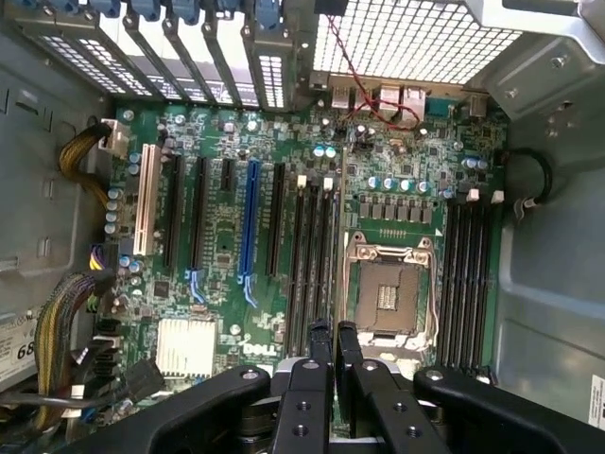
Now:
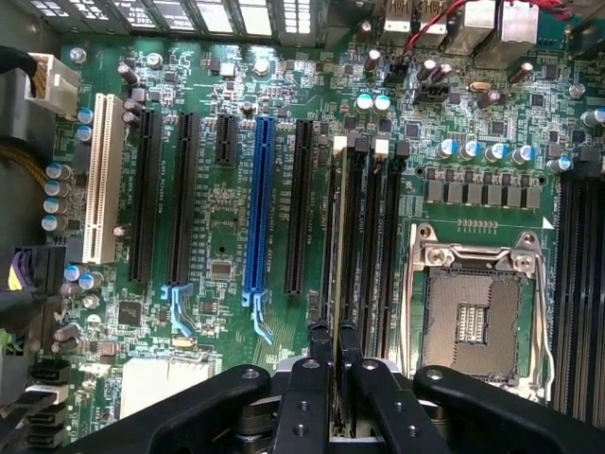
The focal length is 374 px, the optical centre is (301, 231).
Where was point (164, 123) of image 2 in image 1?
[186, 162]
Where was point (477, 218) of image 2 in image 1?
[393, 228]
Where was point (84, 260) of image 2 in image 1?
[134, 253]
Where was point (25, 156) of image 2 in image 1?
[95, 184]
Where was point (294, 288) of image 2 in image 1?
[271, 272]
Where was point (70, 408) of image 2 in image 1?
[121, 352]
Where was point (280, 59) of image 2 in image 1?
[264, 120]
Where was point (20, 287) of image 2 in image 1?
[99, 268]
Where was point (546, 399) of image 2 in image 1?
[433, 345]
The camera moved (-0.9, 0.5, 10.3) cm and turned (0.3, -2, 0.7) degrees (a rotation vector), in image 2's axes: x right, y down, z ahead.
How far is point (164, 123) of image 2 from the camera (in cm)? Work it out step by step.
Same point in image 1: (186, 162)
Lens distortion: small
With the camera's turn undone = (186, 162) rotated by (-0.3, 2, -0.7) degrees = (199, 166)
Parallax in y = 166 − 123 = 43 px
Pixels from centre = 166 − 231 = -65 px
Depth = (focal length × move down − pixels from centre × move ahead) ÷ parallax = (374 × 0.5 − (-65) × 10.3) ÷ 43 = (187 − (-669.5)) ÷ 43 = 856.5 ÷ 43 = 19.9 cm
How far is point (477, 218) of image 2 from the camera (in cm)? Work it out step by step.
Same point in image 1: (393, 228)
Lens distortion: small
With the camera's turn undone = (393, 228) rotated by (-0.3, 2, -0.7) degrees = (407, 229)
Parallax in x = 407 − 477 = -70 px
Pixels from centre = 407 − 301 = 106 px
Depth = (focal length × move right − pixels from centre × move ahead) ÷ parallax = (374 × (-0.9) − 106 × 10.3) ÷ (-70) = (-336.6 − 1091.8) ÷ (-70) = -1428.4 ÷ (-70) = 20.4 cm
